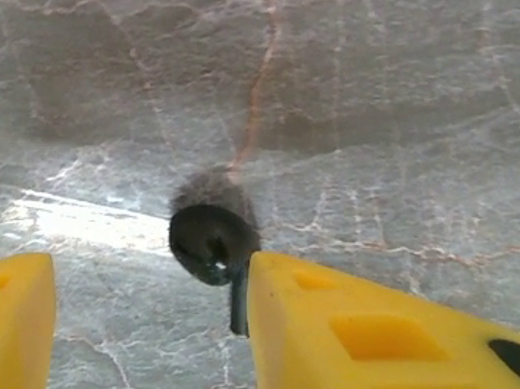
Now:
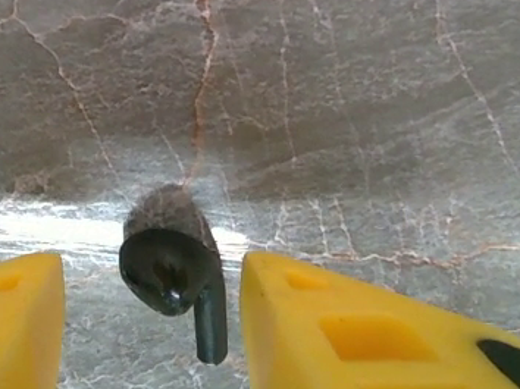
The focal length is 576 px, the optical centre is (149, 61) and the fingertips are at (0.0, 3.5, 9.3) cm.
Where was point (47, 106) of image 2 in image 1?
[116, 83]
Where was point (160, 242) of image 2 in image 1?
[206, 218]
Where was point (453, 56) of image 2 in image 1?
[494, 67]
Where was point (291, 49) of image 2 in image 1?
[345, 48]
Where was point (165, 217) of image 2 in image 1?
[212, 196]
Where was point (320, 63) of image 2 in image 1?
[371, 64]
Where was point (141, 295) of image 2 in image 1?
[187, 264]
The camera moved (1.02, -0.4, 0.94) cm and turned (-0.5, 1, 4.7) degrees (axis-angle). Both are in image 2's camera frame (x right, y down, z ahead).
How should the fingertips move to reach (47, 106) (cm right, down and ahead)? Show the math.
In image 1: (116, 83)
Lens distortion: small
With the camera's turn undone = (116, 83) rotated by (0.5, -1, -4.7) degrees = (108, 81)
Disparity in x = 108 - 47 = 61 px
Pixels from centre = 108 - 149 = -41 px
Depth = (focal length × move right - pixels from centre × move ahead) / disparity = (576 × 1.02 - (-41) × 0.94) / 61 = (587.52 - (-38.54)) / 61 = 626.06 / 61 = 10.3 cm
Right of the camera = (x - centre x) × depth / focal length = (47 - 149) × 10.3 / 576 = -1.8 cm
Down from the camera = (y - centre y) × depth / focal length = (106 - 61) × 10.3 / 576 = 0.8 cm
From the fingertips = (right, down, depth) - fingertips = (-1.8, 0.8, 10.3) - (0.0, 3.5, 9.3) = (-1.8, -2.7, 1.0) cm
Between the fingers? no
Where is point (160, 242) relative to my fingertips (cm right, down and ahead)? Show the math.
In image 1: (206, 218)
Lens distortion: small
With the camera's turn undone = (206, 218) rotated by (0.5, -1, -4.7) degrees = (208, 208)
Disparity in x = 208 - 160 = 48 px
Pixels from centre = 208 - 149 = 59 px
Depth = (focal length × move right - pixels from centre × move ahead) / disparity = (576 × 1.02 - 59 × 0.94) / 48 = (587.52 - 55.46) / 48 = 532.06 / 48 = 11.1 cm
Right of the camera = (x - centre x) × depth / focal length = (160 - 149) × 11.1 / 576 = 0.2 cm
Down from the camera = (y - centre y) × depth / focal length = (242 - 61) × 11.1 / 576 = 3.5 cm
From the fingertips = (right, down, depth) - fingertips = (0.2, 3.5, 11.1) - (0.0, 3.5, 9.3) = (0.2, 0.0, 1.8) cm
Between the fingers? no
